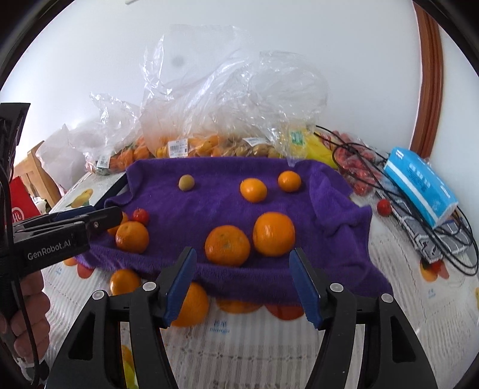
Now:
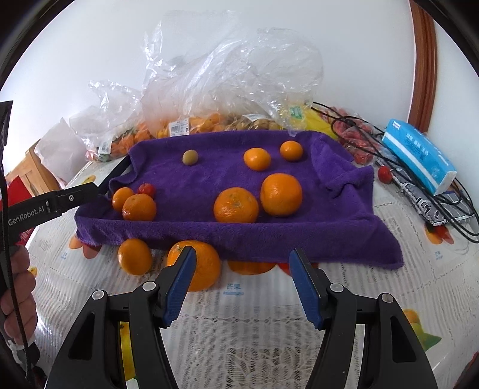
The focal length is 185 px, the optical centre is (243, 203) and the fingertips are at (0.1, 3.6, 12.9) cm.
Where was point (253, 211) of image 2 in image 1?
[244, 252]
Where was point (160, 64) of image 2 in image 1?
[157, 87]
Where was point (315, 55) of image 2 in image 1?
[319, 82]
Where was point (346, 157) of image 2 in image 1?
[344, 192]
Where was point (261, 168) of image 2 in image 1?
[257, 200]
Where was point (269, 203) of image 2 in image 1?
[261, 244]
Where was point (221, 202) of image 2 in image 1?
[211, 241]
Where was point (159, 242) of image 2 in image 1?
[150, 275]
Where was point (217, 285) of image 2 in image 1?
[205, 321]
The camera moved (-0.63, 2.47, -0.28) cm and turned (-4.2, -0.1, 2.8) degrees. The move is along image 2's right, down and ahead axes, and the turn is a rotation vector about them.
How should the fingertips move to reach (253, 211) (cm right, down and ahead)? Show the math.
In image 1: (244, 252)
Lens distortion: small
With the camera's turn undone = (244, 252) rotated by (4.2, 0.1, -2.8) degrees = (246, 238)
Disparity in y = 238 - 211 = 27 px
Pixels from centre = 238 - 203 = 35 px
Depth = (focal length * move down - pixels from centre * move ahead) / disparity = (185 * 2.47 - 35 * (-0.28)) / 27 = (456.95 - (-9.8)) / 27 = 466.75 / 27 = 17.3 cm
Right of the camera = (x - centre x) * depth / focal length = (253 - 243) * 17.3 / 185 = 0.9 cm
Down from the camera = (y - centre y) * depth / focal length = (211 - 203) * 17.3 / 185 = 0.7 cm
Offset = (right, down, depth) - fingertips = (0.9, 0.7, 17.3) - (0.1, 3.6, 12.9) = (0.8, -2.9, 4.4) cm
If I closed now, would that point be between the fingertips? no
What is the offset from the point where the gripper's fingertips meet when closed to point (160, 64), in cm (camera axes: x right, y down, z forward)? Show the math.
In image 1: (157, 87)
Lens distortion: too large to triangulate
Depth ≈ 16.5 cm
Right of the camera ≈ -10.3 cm
Down from the camera ≈ -17.3 cm
Offset = (right, down, depth) - fingertips = (-10.3, -17.3, 16.5) - (0.1, 3.6, 12.9) = (-10.4, -20.9, 3.6) cm
If I closed now, would that point be between the fingertips? no
